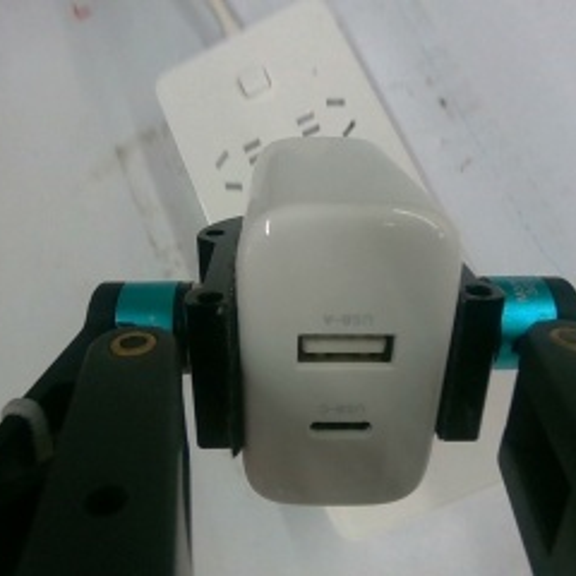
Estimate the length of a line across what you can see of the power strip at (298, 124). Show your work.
Physical size ≈ 8.4 cm
Edges: (192, 178), (370, 89)
Apparent size = √((370 - 192)² + (178 - 89)²) = 199 px
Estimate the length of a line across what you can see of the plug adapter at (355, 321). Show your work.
Physical size ≈ 3.3 cm
Edges: (238, 321), (452, 321)
Apparent size = 452 - 238 = 214 px
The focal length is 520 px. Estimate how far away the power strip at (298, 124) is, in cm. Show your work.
Depth = focal length · physical size / apparent size = 520 · 8.4 / 199 = 21.9 cm
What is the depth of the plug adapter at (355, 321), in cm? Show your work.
Depth = focal length · physical size / apparent size = 520 · 3.3 / 214 = 8.0 cm
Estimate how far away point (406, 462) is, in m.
0.092
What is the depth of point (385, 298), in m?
0.079
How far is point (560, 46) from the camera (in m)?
0.232
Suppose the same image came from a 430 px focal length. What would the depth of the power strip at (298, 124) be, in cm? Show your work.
Depth = focal length · physical size / apparent size = 430 · 8.4 / 199 = 18.2 cm
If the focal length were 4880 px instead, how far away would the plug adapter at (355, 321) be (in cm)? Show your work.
Depth = focal length · physical size / apparent size = 4880 · 3.3 / 214 = 75.3 cm
